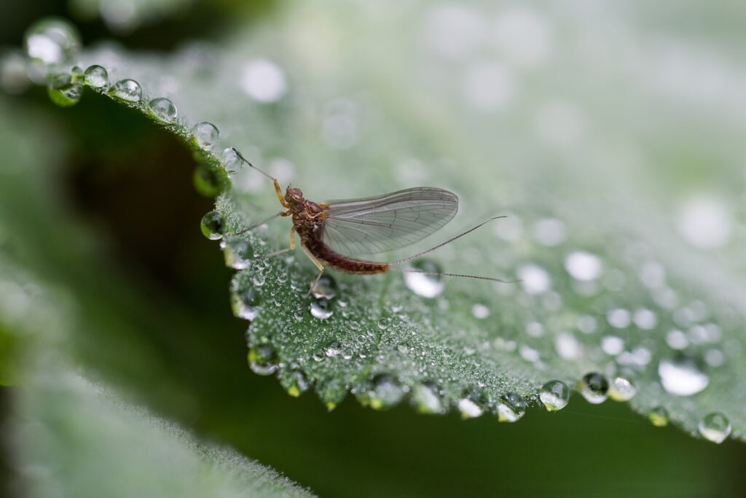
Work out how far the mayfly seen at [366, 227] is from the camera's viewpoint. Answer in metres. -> 0.064 metres.
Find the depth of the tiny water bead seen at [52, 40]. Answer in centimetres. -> 6.7 centimetres.
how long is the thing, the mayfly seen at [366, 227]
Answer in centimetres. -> 1.5 centimetres.
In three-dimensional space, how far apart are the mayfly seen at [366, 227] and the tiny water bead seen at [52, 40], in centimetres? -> 2.3 centimetres.
